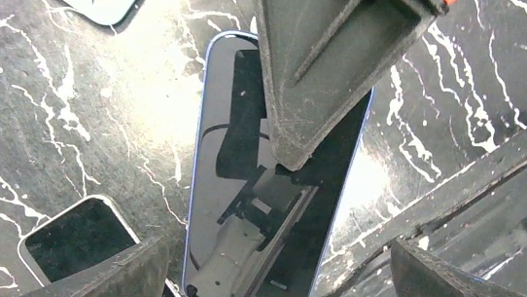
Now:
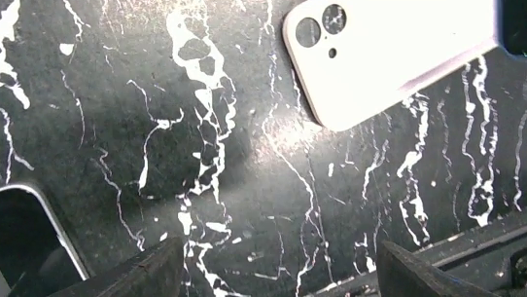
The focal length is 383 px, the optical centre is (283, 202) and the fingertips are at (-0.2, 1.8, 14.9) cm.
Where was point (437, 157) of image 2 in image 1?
[418, 99]
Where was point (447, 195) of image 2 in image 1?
[443, 130]
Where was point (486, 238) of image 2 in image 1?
[507, 166]
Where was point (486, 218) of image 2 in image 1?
[493, 143]
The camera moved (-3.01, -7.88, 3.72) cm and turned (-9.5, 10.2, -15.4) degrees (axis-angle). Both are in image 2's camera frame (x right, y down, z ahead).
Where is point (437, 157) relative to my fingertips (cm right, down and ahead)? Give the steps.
Same point in image 1: (418, 99)
Lens distortion: small
With the camera's turn undone = (418, 99) rotated by (9.5, -10.2, 15.4) degrees = (381, 67)
Shift in y = 67 − 157 = -90 px
Pixels from centre = 67 − 202 = -135 px
Depth = (focal length × move down − pixels from centre × move ahead) / shift = (383 × (-7.88) − (-135) × 3.72) / (-90) = (-3018.04 − (-502.2)) / (-90) = -2515.84 / (-90) = 28.0 cm
Right of the camera = (x − centre x) × depth / focal length = (437 − 283) × 28.0 / 383 = 11.3 cm
Down from the camera = (y − centre y) × depth / focal length = (157 − 202) × 28.0 / 383 = -3.3 cm
Offset = (right, down, depth) − fingertips = (11.3, -3.3, 28.0) − (-0.2, 1.8, 14.9) = (11.5, -5.1, 13.1) cm
Would closing now pinch that exact spot? no
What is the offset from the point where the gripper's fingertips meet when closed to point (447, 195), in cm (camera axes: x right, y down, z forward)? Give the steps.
Same point in image 1: (443, 130)
Lens distortion: small
With the camera's turn undone = (443, 130) rotated by (9.5, -10.2, 15.4) degrees = (394, 105)
Shift in y = 105 − 195 = -90 px
Pixels from centre = 105 − 202 = -97 px
Depth = (focal length × move down − pixels from centre × move ahead) / shift = (383 × (-7.88) − (-97) × 3.72) / (-90) = (-3018.04 − (-360.84)) / (-90) = -2657.2 / (-90) = 29.5 cm
Right of the camera = (x − centre x) × depth / focal length = (447 − 283) × 29.5 / 383 = 12.6 cm
Down from the camera = (y − centre y) × depth / focal length = (195 − 202) × 29.5 / 383 = -0.5 cm
Offset = (right, down, depth) − fingertips = (12.6, -0.5, 29.5) − (-0.2, 1.8, 14.9) = (12.8, -2.3, 14.6) cm
Would closing now pinch that exact spot? no
